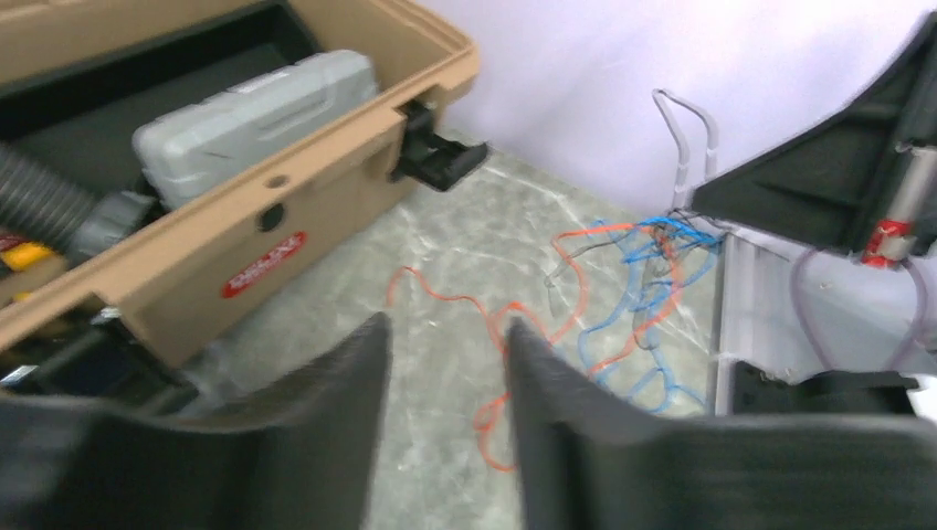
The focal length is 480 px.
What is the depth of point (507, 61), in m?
0.548
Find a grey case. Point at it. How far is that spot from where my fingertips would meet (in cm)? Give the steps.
Where the fingertips would meet: pixel (447, 324), depth ≈ 14.9 cm
Grey case: pixel (197, 148), depth ≈ 30.7 cm
Ahead = object depth − fingertip depth = 30.7 − 14.9 = 15.8 cm
Right of the fingertips ≈ -16.9 cm
Down from the fingertips ≈ -9.5 cm
Total distance = √(ahead² + right² + down²) = √(15.8² + (-16.9)² + (-9.5)²) = 25.0 cm
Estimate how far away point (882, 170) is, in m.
0.196
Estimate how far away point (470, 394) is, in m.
0.418
